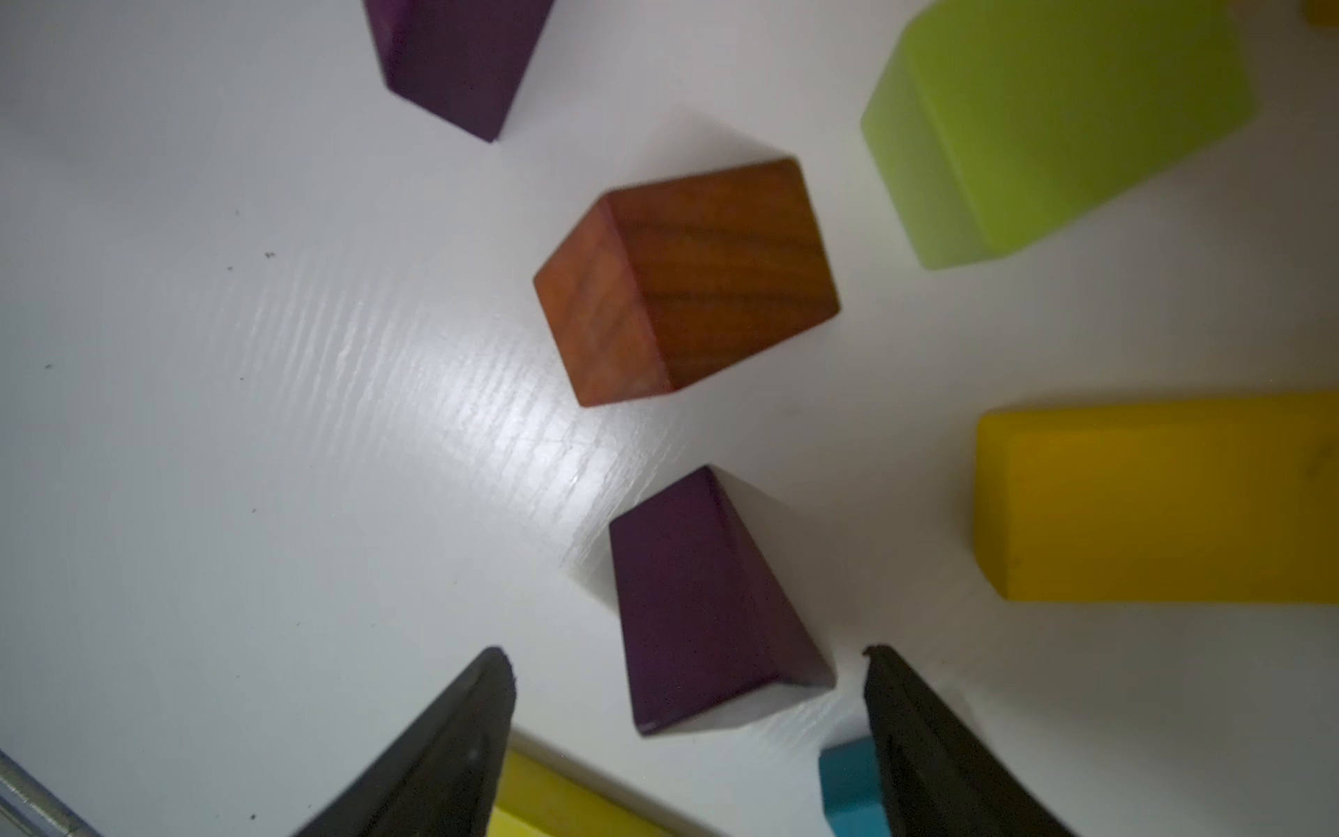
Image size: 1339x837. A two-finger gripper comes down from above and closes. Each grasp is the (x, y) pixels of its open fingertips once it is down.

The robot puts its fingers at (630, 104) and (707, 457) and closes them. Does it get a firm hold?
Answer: Yes

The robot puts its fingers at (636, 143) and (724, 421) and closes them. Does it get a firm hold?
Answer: Yes

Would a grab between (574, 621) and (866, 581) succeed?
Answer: Yes

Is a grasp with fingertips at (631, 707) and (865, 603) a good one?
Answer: Yes

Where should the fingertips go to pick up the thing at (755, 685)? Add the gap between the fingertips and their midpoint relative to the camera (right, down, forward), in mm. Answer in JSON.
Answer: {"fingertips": [[619, 668], [824, 566]], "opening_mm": 54, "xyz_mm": [8, 44, 106]}

